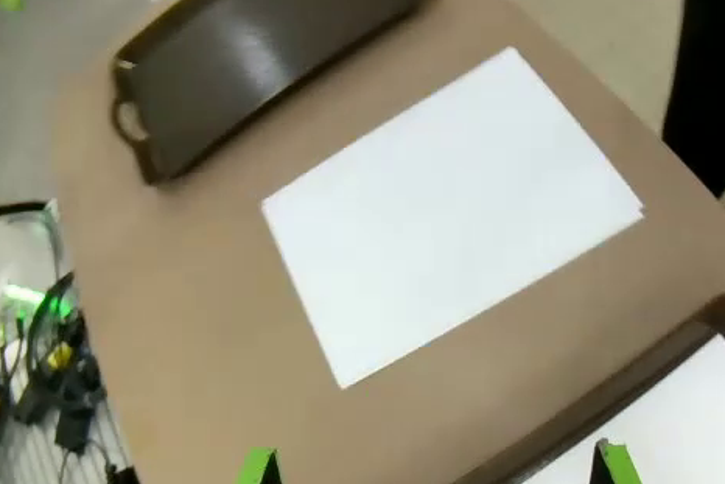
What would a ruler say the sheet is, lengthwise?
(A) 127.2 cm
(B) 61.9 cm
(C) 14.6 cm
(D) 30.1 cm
D
